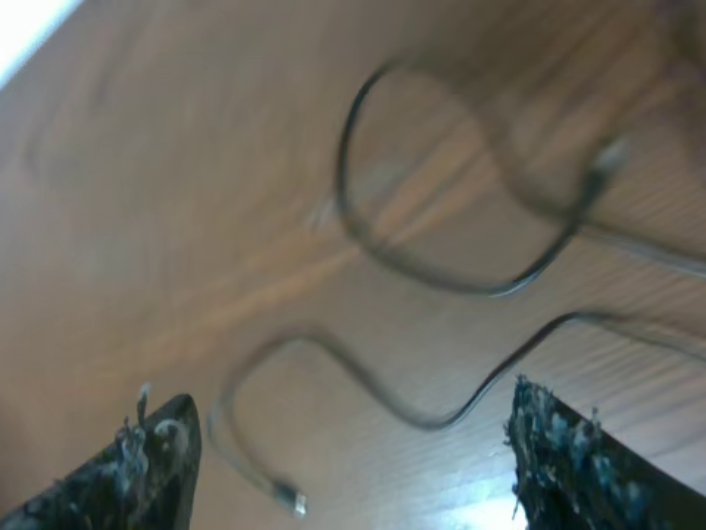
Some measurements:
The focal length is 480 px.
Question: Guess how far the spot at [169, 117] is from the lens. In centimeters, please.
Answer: 38.5 cm

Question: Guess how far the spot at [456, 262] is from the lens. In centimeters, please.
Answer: 29.2 cm

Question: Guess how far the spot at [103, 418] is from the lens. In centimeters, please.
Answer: 41.1 cm

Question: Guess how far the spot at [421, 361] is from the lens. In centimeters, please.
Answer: 30.0 cm

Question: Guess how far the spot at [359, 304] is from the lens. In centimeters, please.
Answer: 31.7 cm

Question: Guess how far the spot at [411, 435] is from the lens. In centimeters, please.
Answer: 30.2 cm

